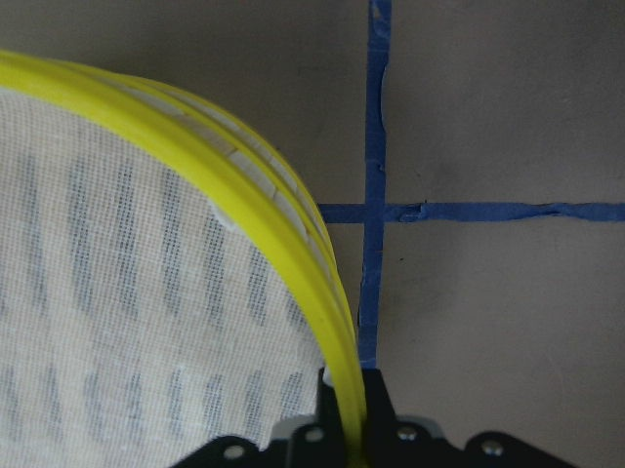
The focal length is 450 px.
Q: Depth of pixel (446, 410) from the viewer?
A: 26.1cm
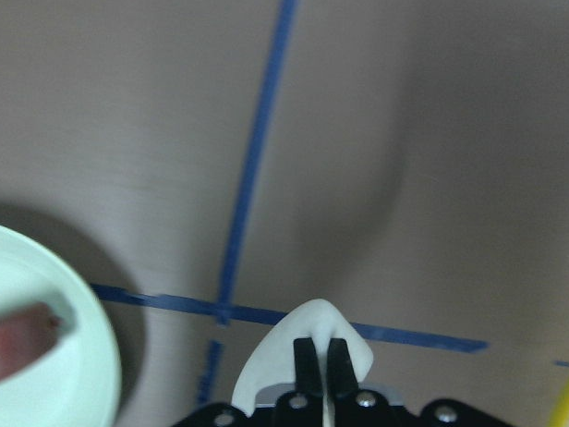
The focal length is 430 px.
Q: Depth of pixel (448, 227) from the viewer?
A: 28.4cm
